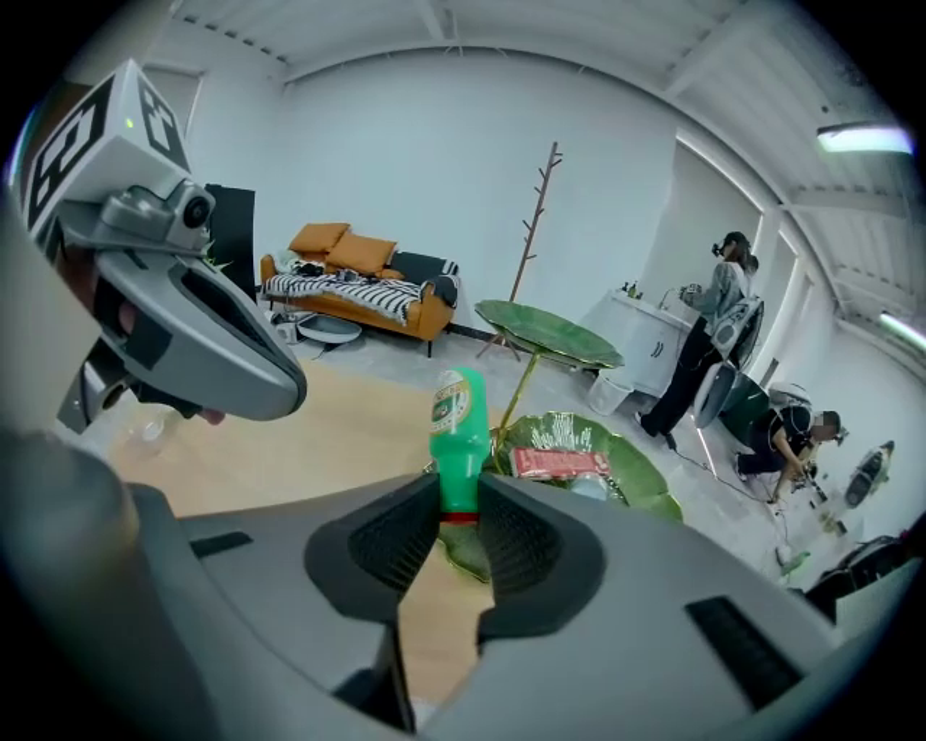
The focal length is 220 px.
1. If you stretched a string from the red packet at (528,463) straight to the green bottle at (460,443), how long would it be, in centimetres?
8.9 cm
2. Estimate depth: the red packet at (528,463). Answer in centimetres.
16.6 cm
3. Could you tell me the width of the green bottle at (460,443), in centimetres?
3.2 cm
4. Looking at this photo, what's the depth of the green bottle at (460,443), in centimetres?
10.9 cm
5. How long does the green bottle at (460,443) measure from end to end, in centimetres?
7.9 cm
